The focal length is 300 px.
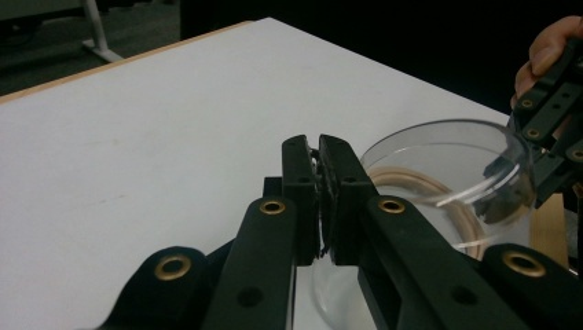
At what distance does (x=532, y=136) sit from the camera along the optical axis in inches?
6.13

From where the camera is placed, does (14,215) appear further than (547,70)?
Yes

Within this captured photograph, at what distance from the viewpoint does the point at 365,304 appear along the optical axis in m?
0.219

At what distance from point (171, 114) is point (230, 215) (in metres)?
0.151

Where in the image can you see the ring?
(425,206)

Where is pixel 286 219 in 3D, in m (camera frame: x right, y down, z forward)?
(-0.001, 0.013, 0.070)

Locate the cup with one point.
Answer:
[446, 186]

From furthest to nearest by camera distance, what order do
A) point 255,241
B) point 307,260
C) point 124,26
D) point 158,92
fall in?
point 124,26
point 158,92
point 307,260
point 255,241

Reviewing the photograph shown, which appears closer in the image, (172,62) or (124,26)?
(172,62)

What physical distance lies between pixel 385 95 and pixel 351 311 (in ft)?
1.085

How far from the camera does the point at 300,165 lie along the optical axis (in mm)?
92

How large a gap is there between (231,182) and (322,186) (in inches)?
7.75

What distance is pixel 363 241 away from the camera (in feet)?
0.261

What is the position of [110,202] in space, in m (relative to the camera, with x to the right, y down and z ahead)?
(-0.145, 0.031, 0.239)

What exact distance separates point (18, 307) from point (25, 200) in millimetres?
86

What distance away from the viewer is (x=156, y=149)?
28.9 cm

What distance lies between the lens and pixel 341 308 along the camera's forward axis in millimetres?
214

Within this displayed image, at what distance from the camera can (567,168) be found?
14.7cm

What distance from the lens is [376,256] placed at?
7.3 centimetres
